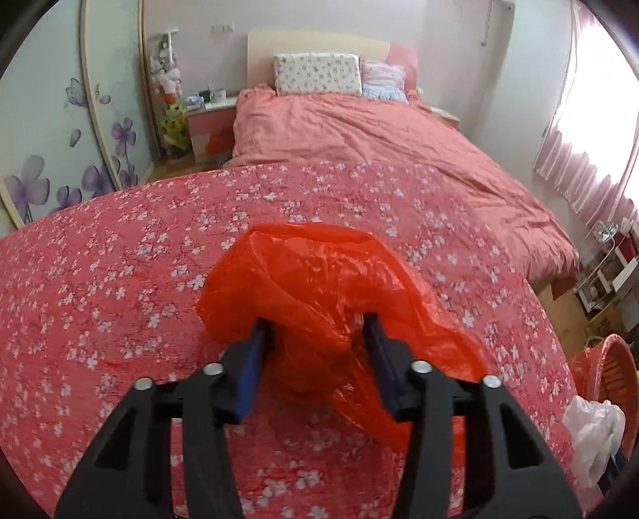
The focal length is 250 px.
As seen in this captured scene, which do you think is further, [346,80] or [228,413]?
[346,80]

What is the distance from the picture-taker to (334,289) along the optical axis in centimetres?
10.1

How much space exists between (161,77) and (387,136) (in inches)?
70.75

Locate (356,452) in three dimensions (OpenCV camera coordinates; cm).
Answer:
(2.0, 10.3, 10.3)

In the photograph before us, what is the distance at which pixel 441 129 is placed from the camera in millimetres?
1364

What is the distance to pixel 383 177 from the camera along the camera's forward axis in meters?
0.280

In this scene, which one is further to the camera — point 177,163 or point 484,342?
point 177,163

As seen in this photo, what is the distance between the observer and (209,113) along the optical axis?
146.4 centimetres

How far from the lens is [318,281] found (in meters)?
0.101

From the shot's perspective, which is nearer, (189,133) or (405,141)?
(405,141)

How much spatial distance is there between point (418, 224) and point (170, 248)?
0.230 meters

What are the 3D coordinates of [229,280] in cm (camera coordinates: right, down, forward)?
(-4.0, 0.8, 10.5)

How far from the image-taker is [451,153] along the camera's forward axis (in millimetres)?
1088

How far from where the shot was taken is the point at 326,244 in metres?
0.114

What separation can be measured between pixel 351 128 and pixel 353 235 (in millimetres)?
1224

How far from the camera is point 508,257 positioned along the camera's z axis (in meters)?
0.211

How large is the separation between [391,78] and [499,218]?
1.743m

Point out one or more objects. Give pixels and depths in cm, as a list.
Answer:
- nightstand (209, 119): 149.9 cm
- pink duvet (379, 135): 110.3 cm
- crumpled red plastic bag (319, 279): 10.1 cm
- pink floral cloth (119, 288): 15.3 cm
